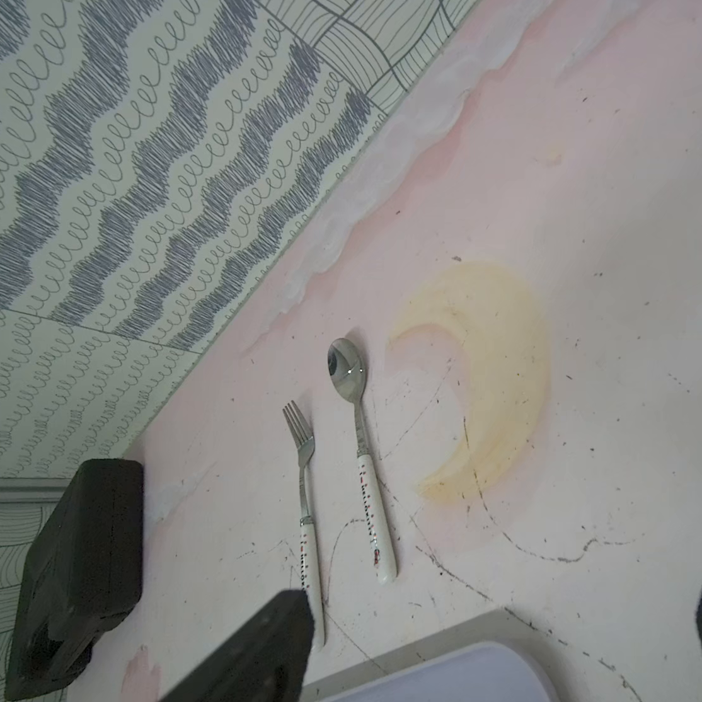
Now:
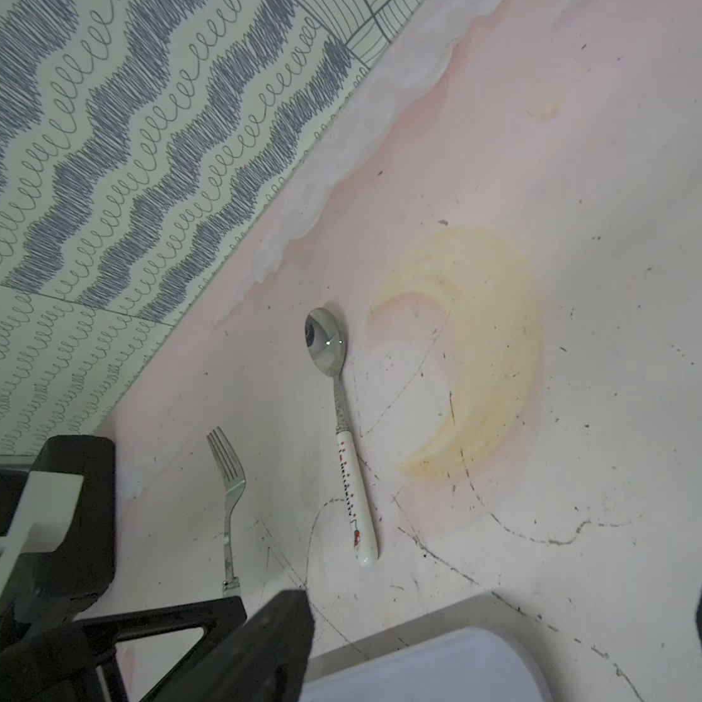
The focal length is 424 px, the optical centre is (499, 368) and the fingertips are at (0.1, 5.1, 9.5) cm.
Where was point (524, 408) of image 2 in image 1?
[533, 432]
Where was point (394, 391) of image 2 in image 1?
[411, 416]
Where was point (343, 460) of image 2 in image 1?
[364, 482]
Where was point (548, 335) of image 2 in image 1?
[555, 364]
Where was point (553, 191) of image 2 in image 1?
[558, 230]
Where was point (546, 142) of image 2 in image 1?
[550, 185]
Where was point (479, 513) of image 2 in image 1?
[492, 533]
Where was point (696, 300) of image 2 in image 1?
[689, 332]
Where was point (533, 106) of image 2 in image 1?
[539, 152]
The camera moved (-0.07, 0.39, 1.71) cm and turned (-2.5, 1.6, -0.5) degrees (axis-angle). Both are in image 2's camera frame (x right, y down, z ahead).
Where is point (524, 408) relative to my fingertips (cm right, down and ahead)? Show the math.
In image 1: (533, 432)
Lens distortion: small
Corrected for the turn = (533, 432) rotated by (2.5, -1.6, 0.5) degrees = (520, 413)
Parallax in y = 413 - 408 = 5 px, too small to triangulate
Depth by eye ~ 22.1 cm
Right of the camera ~ 1.3 cm
Down from the camera ~ 1.9 cm
Offset = (right, down, depth) - fingertips = (1.3, 1.9, 22.1) - (0.1, 5.1, 9.5) = (1.2, -3.2, 12.6) cm
If I closed now, would that point be between the fingertips? no
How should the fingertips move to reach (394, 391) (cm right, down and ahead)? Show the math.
In image 1: (411, 416)
Lens distortion: small
Corrected for the turn = (411, 416) rotated by (2.5, -1.6, 0.5) degrees = (399, 397)
Parallax in y = 397 - 391 = 6 px, too small to triangulate
Depth by eye ~ 28.0 cm
Right of the camera = (x - centre x) * depth / focal length = (394 - 499) * 28.0 / 424 = -6.9 cm
Down from the camera = (y - centre y) * depth / focal length = (391 - 368) * 28.0 / 424 = 1.5 cm
Offset = (right, down, depth) - fingertips = (-6.9, 1.5, 28.0) - (0.1, 5.1, 9.5) = (-7.0, -3.6, 18.5) cm
If I closed now, would that point be between the fingertips? no
